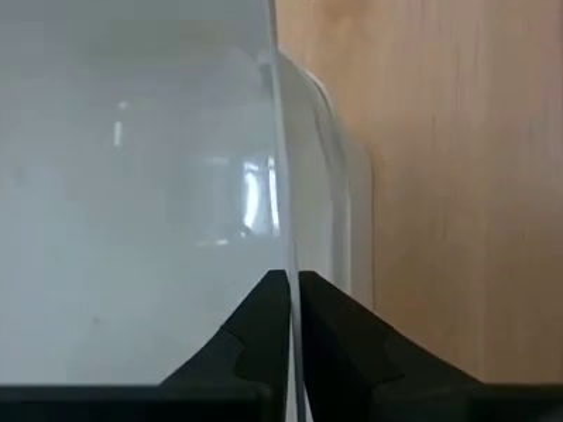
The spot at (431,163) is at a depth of twenty-four centimetres.
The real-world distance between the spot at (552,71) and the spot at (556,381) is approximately fifteen centimetres.
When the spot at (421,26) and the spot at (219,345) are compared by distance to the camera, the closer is the spot at (219,345).
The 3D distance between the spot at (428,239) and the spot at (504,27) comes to eleven centimetres.
